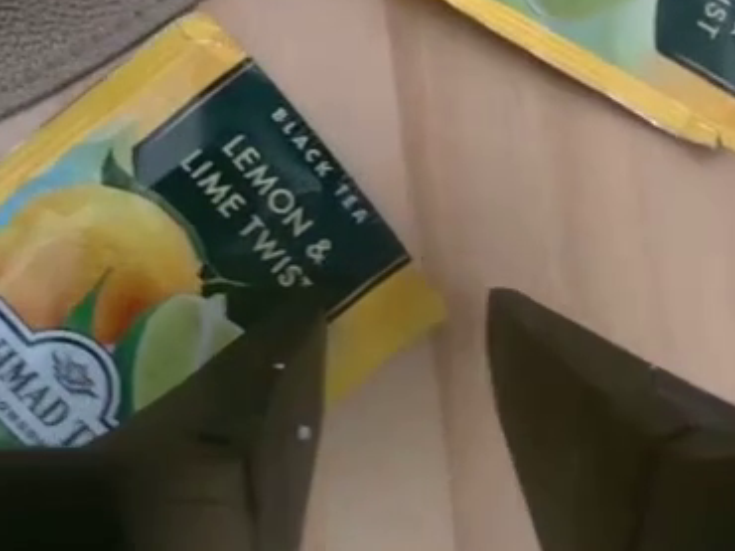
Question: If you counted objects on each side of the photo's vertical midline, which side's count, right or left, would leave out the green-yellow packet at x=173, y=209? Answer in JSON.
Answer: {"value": "right"}

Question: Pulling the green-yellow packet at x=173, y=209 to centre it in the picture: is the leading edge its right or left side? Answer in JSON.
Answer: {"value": "right"}

